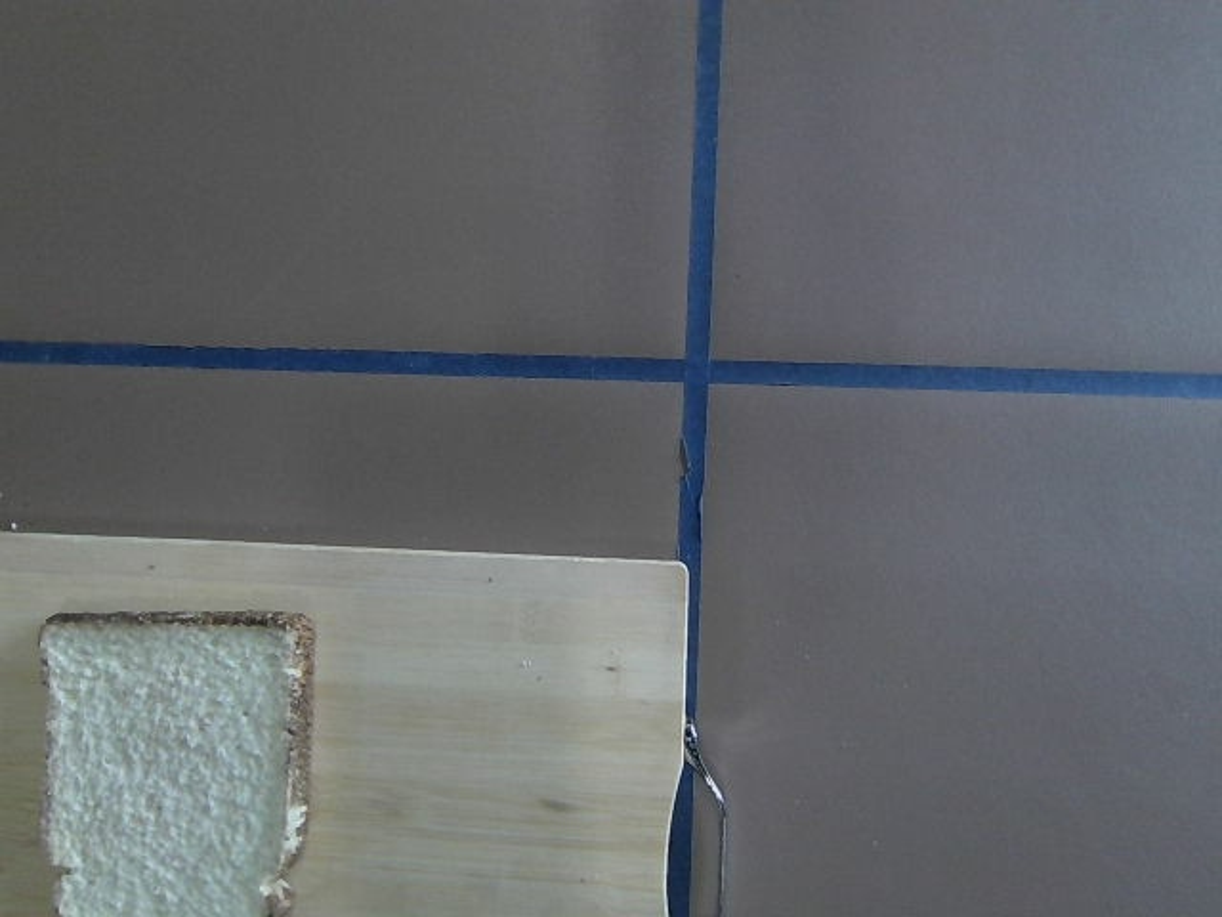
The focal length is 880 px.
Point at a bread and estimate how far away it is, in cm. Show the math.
Location: (180, 711)
Endpoints: (48, 764), (308, 764)
Apparent size = 308 − 48 = 260 px
Real size ≈ 11.1 cm
Depth = focal length × real size / apparent size = 880 × 11.1 / 260 = 37.6 cm
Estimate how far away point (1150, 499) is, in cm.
36.4
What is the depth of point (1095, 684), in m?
0.36
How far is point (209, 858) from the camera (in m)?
0.36
